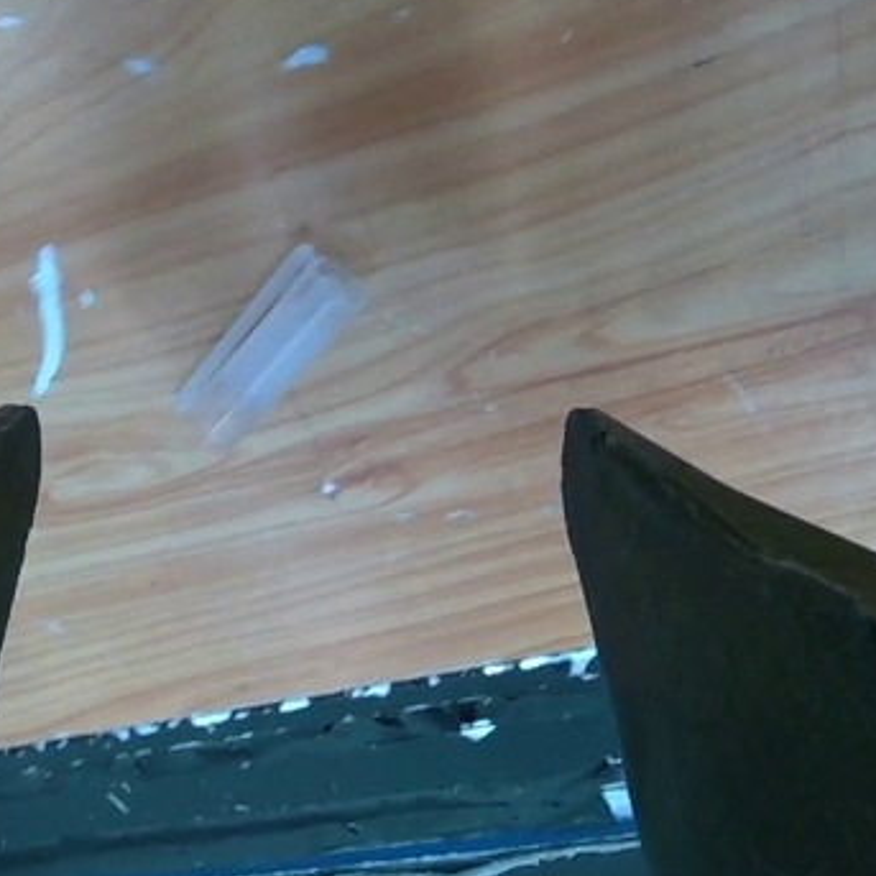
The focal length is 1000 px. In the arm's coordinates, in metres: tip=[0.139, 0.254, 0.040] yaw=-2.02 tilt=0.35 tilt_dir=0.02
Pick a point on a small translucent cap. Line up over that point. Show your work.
Small translucent cap: pixel (310, 297)
Spot straight below the gripper: (298, 326)
Error right in the image ≈ 0.001 m
Error up in the image ≈ 0.006 m
Image right, in the arm's axes = (cos(yaw), sin(yaw)) = (cos(-2.02), sin(-2.02)) = (-0.434, -0.901)
Image up, in the arm's axes = (-sin(yaw), cos(yaw)) = (0.901, -0.434)
Move = error right × image right + error up × image up = 0.001 × (-0.434, -0.901) + 0.006 × (0.901, -0.434) = (0.005, -0.004) m
Target = tip + move = (0.139, 0.254) + (0.005, -0.004) = (0.144, 0.250) m
Distance to move = √(0.005² + (-0.004)²) = 0.006 m
Lined up to begin with (within 0.02 m)? 0.006 < 0.02, so yes
